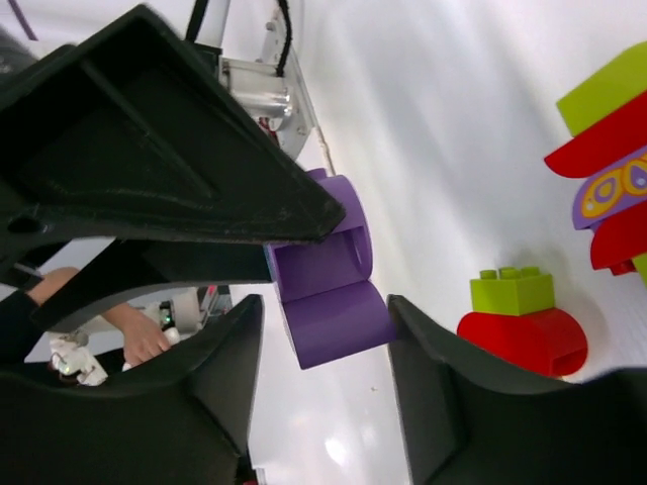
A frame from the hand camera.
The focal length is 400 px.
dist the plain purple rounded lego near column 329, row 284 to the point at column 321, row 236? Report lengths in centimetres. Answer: 2.2
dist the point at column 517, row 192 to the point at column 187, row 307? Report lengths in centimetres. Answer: 99.6
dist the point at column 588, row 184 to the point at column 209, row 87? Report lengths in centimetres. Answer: 15.9
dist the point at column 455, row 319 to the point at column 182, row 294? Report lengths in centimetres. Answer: 95.9
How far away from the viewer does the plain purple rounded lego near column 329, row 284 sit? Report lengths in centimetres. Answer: 13.2
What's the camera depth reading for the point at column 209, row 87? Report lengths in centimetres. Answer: 11.2
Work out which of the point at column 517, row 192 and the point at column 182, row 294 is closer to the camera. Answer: point at column 517, row 192
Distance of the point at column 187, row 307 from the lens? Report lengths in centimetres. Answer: 107.5
